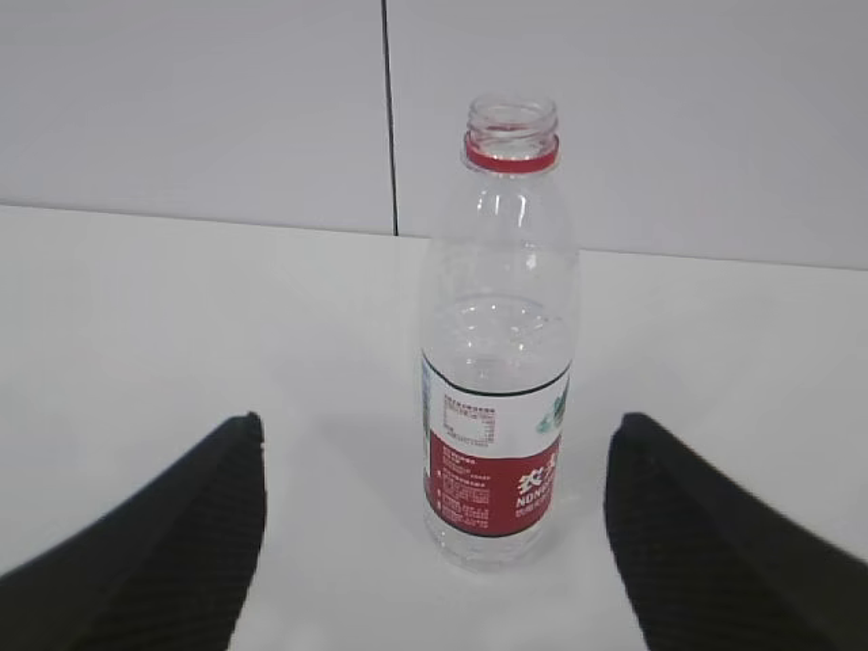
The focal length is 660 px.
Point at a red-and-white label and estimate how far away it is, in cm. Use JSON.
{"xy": [492, 444], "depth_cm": 26.5}
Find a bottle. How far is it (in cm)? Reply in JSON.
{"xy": [502, 263], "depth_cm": 23.1}
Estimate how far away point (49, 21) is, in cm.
52.5
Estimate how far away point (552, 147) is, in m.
0.215
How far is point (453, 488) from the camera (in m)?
0.291
